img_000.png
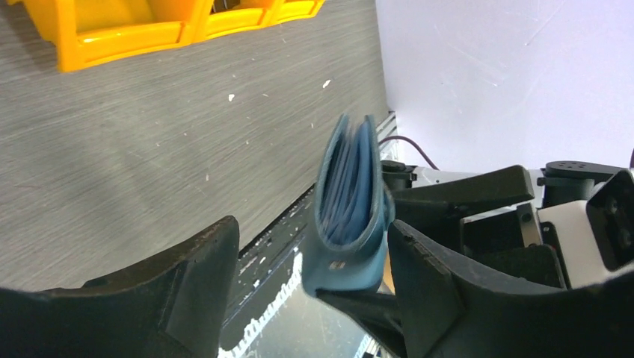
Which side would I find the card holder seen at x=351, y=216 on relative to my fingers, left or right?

right

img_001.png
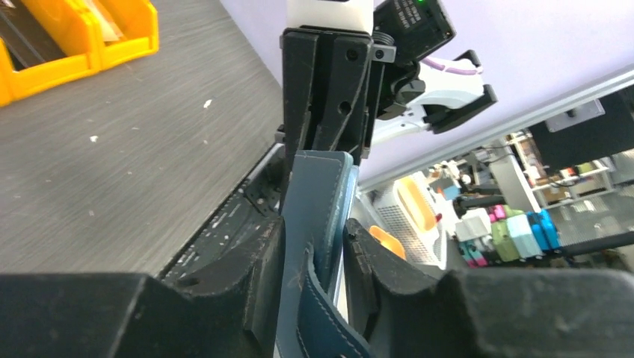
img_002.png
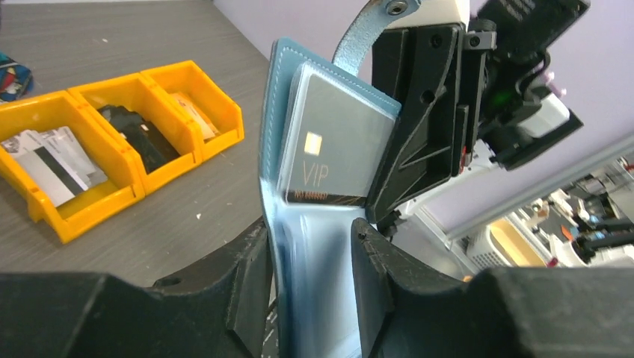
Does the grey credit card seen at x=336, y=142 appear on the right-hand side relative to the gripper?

Yes

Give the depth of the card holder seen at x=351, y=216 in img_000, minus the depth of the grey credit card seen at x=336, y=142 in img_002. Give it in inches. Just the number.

-0.9

